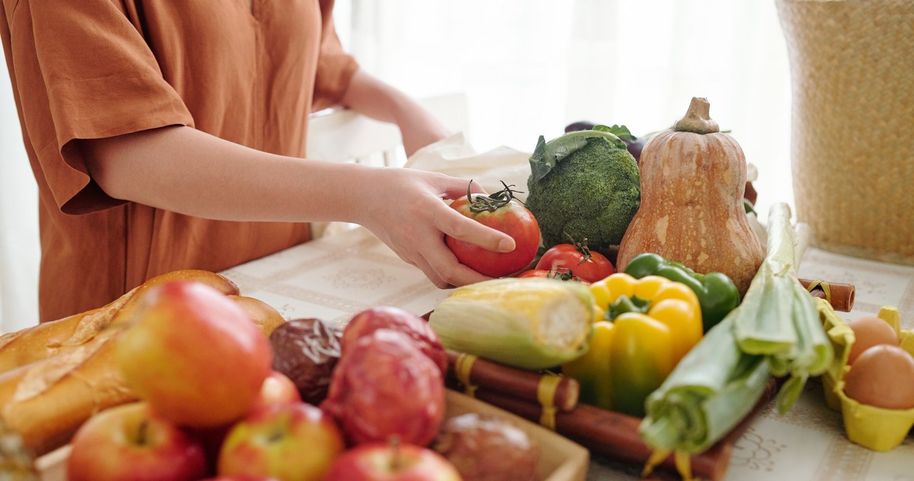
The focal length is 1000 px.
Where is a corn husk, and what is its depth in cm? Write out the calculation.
Pixel: (516, 321)
Edge pixels: (428, 320), (590, 321)
Size in the image = √((590 - 428)² + (321 - 320)²) = 162 px
Physical size ≈ 12.1 cm
Distance from the camera = focal length · physical size / size in the image = 1000 · 12.1 / 162 = 74.7 cm
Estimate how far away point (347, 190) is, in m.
1.06
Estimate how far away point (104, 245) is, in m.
1.34
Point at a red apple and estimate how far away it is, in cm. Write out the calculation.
Pixel: (194, 354)
Edge pixels: (136, 314), (254, 398)
Size in the image = √((254 - 136)² + (398 - 314)²) = 145 px
Physical size ≈ 9.0 cm
Distance from the camera = focal length · physical size / size in the image = 1000 · 9.0 / 145 = 62.1 cm
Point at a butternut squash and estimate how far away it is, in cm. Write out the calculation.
Pixel: (694, 202)
Edge pixels: (692, 100), (707, 271)
Size in the image = √((707 - 692)² + (271 - 100)²) = 172 px
Physical size ≈ 17.4 cm
Distance from the camera = focal length · physical size / size in the image = 1000 · 17.4 / 172 = 101.2 cm
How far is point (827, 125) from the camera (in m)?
1.31
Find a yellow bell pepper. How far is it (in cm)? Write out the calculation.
Pixel: (634, 340)
Edge pixels: (594, 404), (671, 282)
Size in the image = √((671 - 594)² + (404 - 282)²) = 144 px
Physical size ≈ 11.2 cm
Distance from the camera = focal length · physical size / size in the image = 1000 · 11.2 / 144 = 77.8 cm
